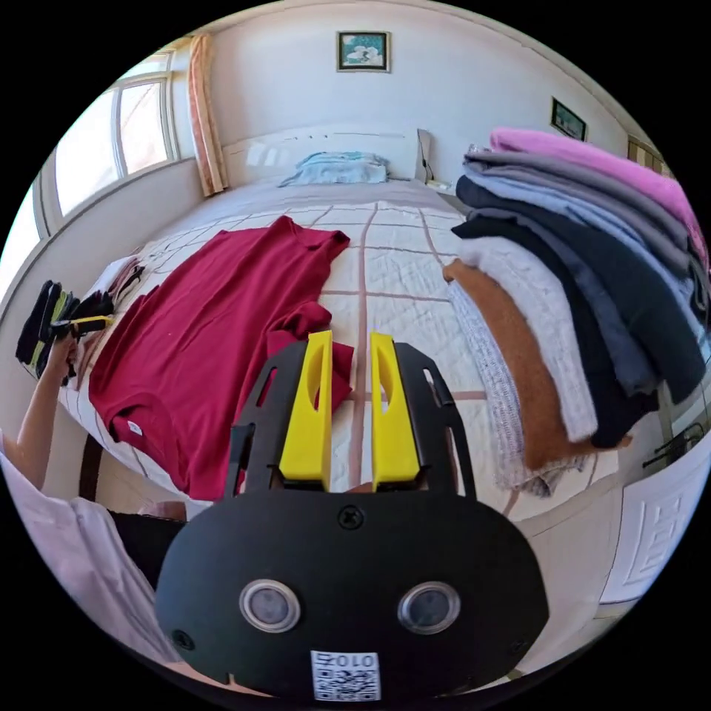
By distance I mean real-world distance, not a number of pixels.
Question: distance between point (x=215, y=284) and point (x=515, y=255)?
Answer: about 57.0 cm

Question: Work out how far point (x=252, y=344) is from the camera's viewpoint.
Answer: about 30.1 cm

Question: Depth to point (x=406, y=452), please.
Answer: about 6.6 cm

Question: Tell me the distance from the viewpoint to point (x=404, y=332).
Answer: about 32.1 cm

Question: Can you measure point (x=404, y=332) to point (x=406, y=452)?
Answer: about 27.3 cm

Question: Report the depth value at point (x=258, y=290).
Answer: about 38.2 cm

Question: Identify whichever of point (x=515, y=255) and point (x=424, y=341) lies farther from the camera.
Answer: point (x=424, y=341)

